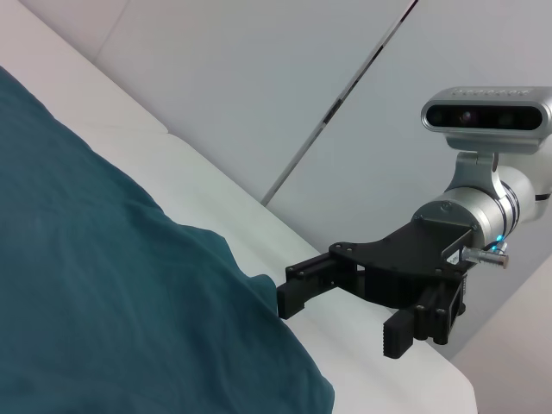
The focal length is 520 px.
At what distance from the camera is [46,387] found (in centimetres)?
26.9

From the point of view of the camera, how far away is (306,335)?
1.720 feet

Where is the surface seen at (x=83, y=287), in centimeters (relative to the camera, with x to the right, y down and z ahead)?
(-12.7, 5.2, 35.9)

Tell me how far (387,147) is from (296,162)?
0.14 meters

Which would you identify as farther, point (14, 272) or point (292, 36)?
point (292, 36)

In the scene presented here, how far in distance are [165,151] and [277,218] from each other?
198 mm

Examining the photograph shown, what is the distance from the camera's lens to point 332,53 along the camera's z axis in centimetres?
76.2

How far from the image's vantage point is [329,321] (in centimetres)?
59.1

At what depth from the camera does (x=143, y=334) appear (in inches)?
13.97

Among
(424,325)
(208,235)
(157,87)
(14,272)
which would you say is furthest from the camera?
(157,87)

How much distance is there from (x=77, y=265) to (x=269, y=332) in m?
0.16

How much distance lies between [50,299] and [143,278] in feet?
0.31

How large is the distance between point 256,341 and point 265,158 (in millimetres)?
446

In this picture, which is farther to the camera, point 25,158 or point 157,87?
point 157,87

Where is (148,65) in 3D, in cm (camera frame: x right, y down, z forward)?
(-19.6, -23.5, 85.2)

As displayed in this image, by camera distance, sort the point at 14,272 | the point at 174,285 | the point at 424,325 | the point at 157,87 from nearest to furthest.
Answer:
the point at 424,325 → the point at 14,272 → the point at 174,285 → the point at 157,87

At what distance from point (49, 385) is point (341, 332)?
1.216ft

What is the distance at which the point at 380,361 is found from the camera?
58.7 cm

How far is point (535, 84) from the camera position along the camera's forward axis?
69.5cm

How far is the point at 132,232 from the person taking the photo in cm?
46.6

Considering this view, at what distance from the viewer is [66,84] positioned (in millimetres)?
702

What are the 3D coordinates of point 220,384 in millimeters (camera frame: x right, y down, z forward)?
(-34, 117, 356)

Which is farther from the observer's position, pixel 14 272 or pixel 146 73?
pixel 146 73
